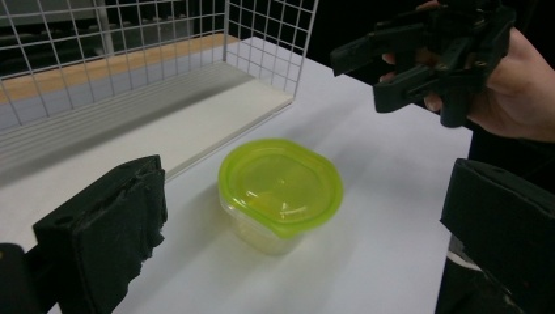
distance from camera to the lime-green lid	0.25 m.
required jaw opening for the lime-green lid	0.10 m.
